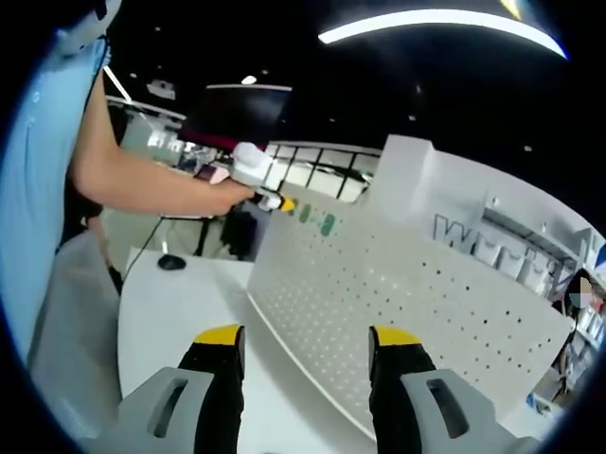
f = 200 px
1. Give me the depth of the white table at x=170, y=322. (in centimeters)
It's 34.3 centimeters away.
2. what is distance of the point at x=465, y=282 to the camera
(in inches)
I'd say 8.1 inches.
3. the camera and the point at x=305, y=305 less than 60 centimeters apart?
Yes
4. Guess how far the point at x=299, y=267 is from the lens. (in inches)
17.7 inches from the camera.
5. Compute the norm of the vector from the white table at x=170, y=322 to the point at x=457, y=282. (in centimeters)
About 54.5 centimeters apart.
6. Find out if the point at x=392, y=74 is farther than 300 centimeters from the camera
No
